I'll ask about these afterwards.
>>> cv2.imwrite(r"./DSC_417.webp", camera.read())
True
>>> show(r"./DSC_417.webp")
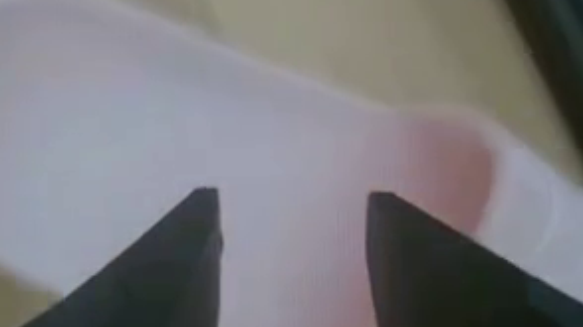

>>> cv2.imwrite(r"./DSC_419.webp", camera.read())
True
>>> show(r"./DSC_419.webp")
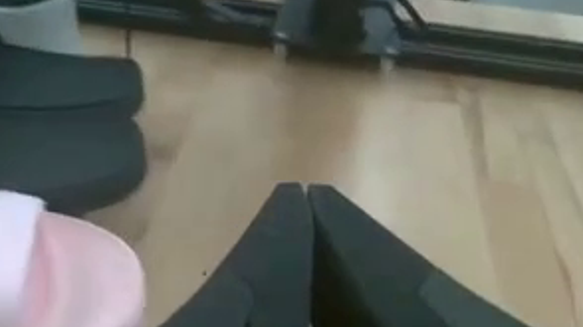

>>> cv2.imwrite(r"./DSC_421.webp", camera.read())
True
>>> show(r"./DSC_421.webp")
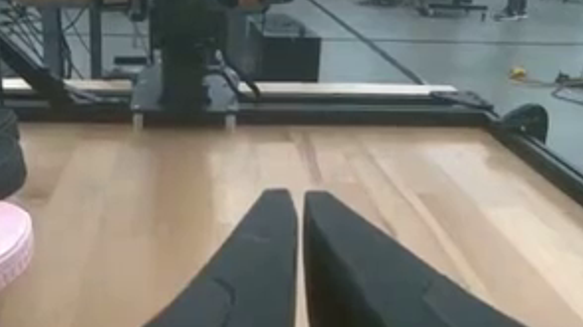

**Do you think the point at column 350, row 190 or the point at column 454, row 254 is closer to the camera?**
the point at column 454, row 254

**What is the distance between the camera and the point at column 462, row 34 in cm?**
~491.5 centimeters

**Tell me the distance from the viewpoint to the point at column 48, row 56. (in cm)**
~197.9 centimeters

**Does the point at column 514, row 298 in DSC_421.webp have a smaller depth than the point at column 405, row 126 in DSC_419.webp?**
yep

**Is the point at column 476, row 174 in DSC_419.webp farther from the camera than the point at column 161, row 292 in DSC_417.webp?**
yep

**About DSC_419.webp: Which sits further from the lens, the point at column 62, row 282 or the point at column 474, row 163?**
the point at column 474, row 163

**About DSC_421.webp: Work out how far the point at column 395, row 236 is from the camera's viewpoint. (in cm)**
~54.0 centimeters

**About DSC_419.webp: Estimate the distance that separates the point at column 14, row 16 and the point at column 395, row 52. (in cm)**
~36.3 centimeters

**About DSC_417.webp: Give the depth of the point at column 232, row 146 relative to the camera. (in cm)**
~20.0 centimeters

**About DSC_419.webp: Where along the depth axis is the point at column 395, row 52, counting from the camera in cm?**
~65.6 centimeters

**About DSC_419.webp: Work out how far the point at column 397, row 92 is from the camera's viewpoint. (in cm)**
~63.0 centimeters

